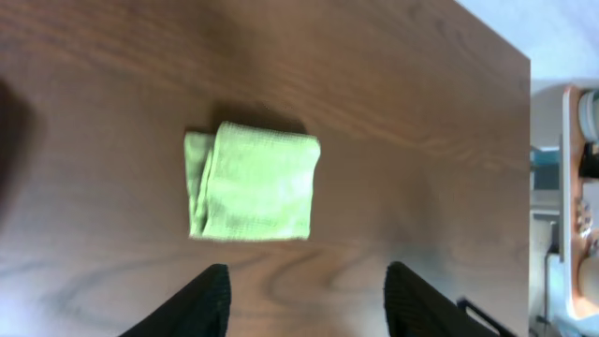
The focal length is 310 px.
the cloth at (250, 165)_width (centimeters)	14
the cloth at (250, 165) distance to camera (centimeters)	32
